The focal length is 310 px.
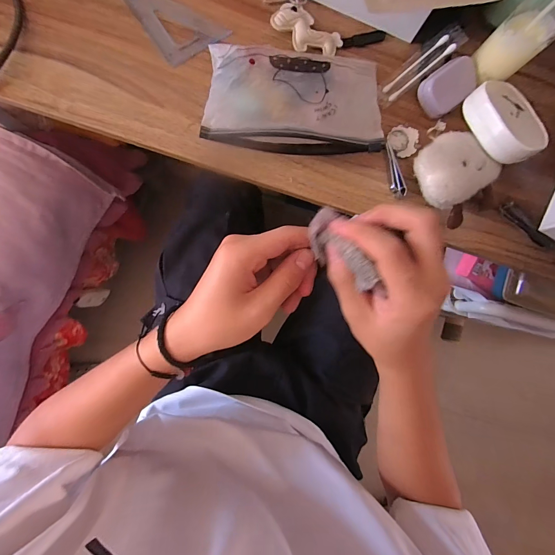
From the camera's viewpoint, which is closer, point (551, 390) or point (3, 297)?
point (3, 297)

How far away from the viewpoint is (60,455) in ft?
0.91

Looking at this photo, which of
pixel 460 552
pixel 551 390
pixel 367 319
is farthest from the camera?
pixel 551 390

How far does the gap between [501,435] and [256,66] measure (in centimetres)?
168.3

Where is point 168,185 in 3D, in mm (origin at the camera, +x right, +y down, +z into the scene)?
(-341, -289, 975)

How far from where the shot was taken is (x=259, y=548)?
0.736 feet

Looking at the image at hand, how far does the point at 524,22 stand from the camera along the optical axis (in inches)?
10.74

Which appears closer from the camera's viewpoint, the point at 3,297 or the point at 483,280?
the point at 483,280

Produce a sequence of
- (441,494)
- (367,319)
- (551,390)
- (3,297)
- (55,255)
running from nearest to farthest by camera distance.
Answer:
(367,319), (441,494), (3,297), (55,255), (551,390)

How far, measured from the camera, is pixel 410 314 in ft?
0.67

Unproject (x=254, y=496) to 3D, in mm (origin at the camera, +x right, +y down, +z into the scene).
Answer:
(-21, 205, 292)

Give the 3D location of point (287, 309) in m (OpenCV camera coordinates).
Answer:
(0.008, 0.025, 0.249)

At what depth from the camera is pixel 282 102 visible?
0.28m

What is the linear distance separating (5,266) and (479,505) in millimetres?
1854

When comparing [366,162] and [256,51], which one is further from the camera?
[366,162]

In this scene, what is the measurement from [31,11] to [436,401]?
53.5 centimetres

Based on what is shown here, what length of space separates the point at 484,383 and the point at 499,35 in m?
1.47

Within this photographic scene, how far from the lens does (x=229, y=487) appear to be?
0.968ft

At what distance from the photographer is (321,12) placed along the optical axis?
324 mm

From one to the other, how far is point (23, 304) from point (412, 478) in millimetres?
642

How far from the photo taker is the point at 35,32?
295 mm

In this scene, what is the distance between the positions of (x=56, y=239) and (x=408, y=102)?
22.88 inches

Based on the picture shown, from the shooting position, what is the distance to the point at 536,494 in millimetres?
1242
